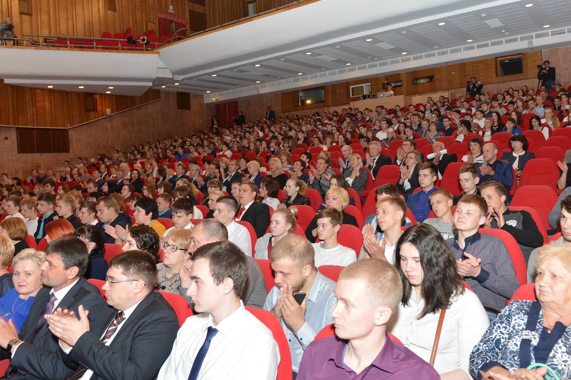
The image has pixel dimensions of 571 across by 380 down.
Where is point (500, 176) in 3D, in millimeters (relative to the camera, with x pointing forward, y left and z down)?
(4790, -2239, -141)

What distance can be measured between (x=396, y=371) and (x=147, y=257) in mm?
1266

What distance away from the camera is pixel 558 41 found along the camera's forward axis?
949 cm

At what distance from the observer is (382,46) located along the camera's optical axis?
10.7m

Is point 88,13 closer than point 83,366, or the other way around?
point 83,366

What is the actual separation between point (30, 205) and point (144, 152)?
27.1ft

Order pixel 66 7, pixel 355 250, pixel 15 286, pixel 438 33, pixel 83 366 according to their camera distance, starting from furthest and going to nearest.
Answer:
1. pixel 66 7
2. pixel 438 33
3. pixel 355 250
4. pixel 15 286
5. pixel 83 366

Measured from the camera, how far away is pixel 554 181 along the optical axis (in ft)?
15.3

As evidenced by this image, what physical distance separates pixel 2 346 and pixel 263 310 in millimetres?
1096

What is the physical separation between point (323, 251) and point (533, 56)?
11.8m

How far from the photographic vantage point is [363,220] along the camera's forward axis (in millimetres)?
4687

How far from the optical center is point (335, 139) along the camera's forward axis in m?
8.76

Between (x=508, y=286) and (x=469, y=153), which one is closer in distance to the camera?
(x=508, y=286)

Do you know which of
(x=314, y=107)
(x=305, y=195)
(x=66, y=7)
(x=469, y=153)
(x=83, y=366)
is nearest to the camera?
(x=83, y=366)

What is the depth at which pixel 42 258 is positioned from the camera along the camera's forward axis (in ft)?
8.35

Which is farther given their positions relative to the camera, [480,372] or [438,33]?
[438,33]

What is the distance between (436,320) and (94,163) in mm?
12821

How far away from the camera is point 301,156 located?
6676 millimetres

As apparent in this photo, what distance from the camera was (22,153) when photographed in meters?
13.2

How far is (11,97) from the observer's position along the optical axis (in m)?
12.5

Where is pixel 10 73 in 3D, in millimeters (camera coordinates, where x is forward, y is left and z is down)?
(11254, 6490, -2760)

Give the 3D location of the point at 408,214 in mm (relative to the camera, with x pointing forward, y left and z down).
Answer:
(3598, -955, 193)

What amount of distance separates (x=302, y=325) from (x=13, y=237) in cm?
300
